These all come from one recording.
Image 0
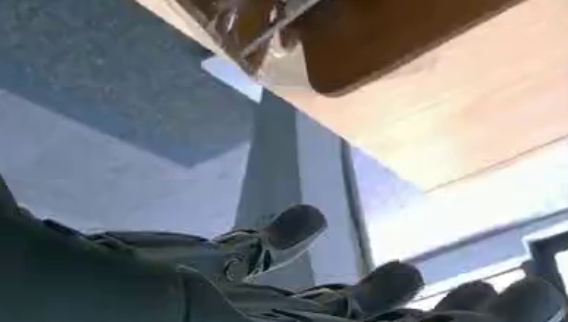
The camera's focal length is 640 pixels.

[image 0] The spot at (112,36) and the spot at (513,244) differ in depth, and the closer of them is the spot at (112,36).
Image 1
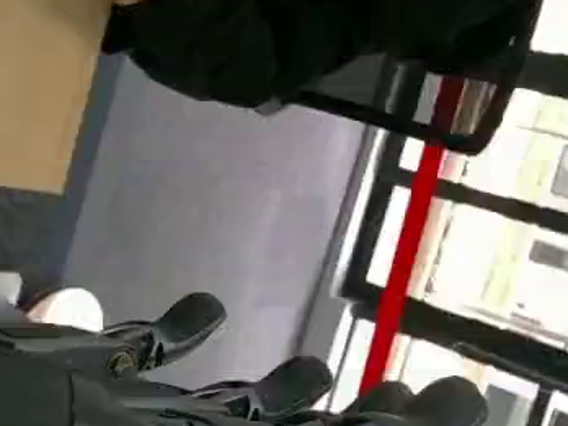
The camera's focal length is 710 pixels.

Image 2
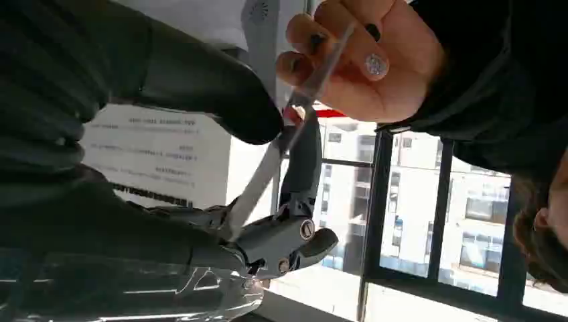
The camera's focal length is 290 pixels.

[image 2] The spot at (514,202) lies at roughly 2.69 metres from the camera.
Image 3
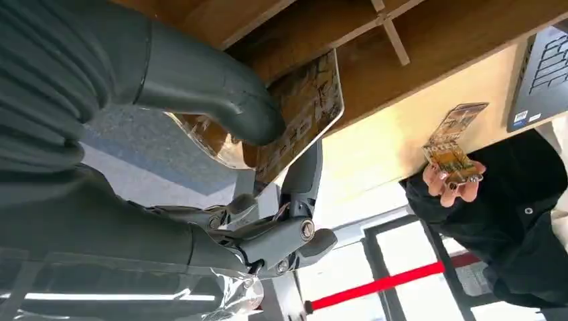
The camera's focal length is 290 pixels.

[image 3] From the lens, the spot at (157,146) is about 1.54 metres away.
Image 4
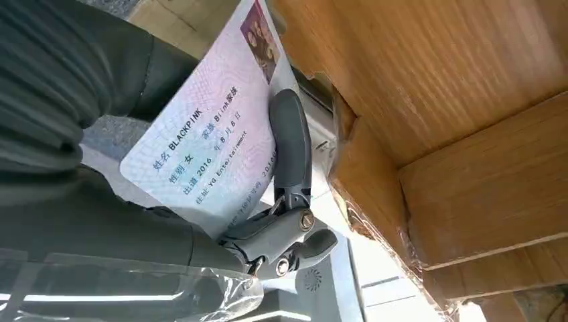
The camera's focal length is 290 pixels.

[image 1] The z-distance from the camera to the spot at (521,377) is 3.35 metres.
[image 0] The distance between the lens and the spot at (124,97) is 1.78 metres.
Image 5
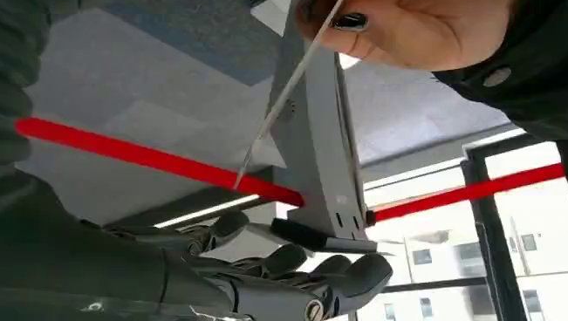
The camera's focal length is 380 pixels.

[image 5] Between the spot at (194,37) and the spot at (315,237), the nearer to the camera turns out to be the spot at (315,237).
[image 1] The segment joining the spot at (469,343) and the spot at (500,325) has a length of 0.18 metres.
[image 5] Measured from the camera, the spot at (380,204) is 3.93 metres away.
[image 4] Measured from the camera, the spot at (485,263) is 0.13 metres away.
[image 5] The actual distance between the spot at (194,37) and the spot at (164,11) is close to 0.20 metres.
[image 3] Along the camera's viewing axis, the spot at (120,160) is 1.58 metres out.
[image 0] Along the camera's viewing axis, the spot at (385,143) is 0.53 metres out.
